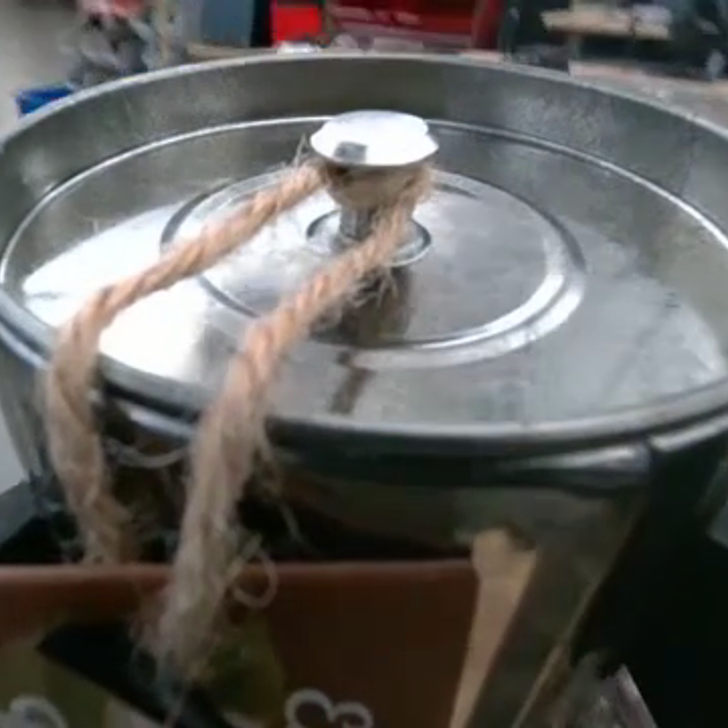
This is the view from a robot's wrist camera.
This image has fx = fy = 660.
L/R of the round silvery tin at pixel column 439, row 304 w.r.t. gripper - Right.
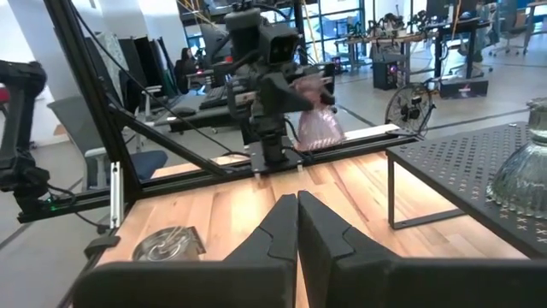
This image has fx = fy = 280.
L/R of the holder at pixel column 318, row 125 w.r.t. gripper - Right.
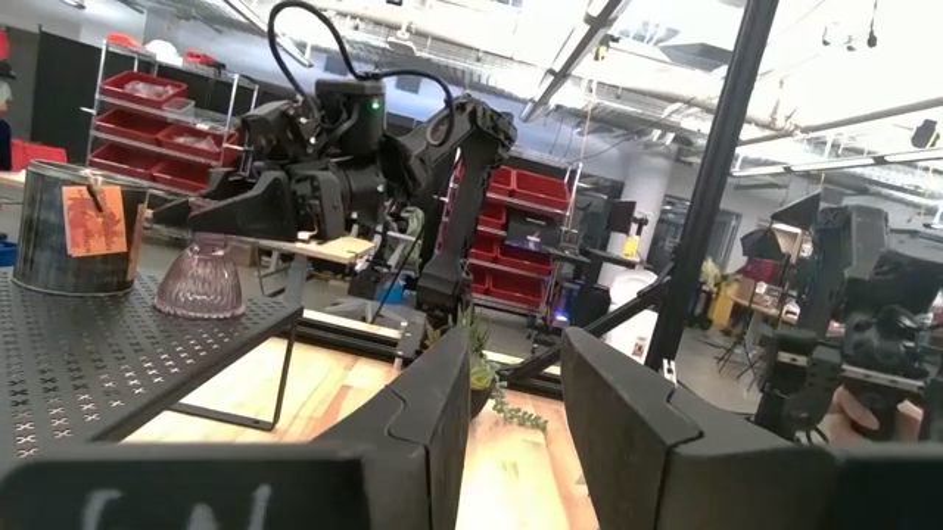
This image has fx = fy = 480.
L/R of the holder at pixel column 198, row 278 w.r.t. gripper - Left.
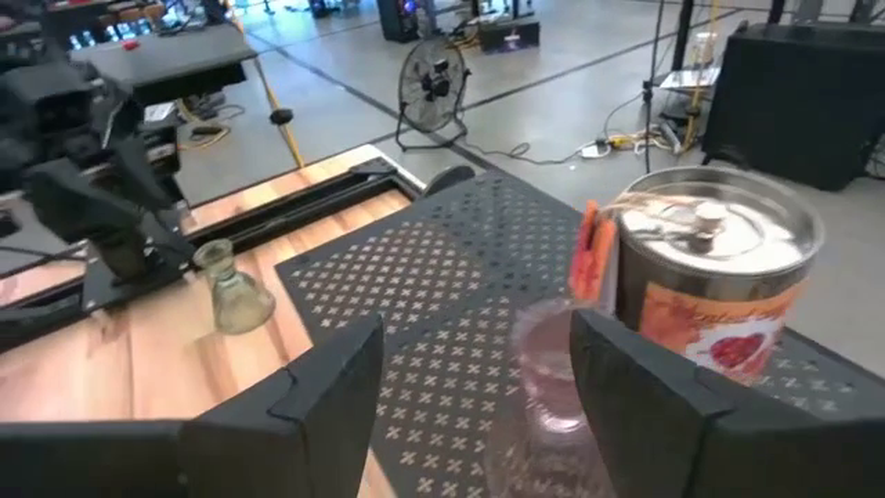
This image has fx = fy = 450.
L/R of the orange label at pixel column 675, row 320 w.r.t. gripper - Right.
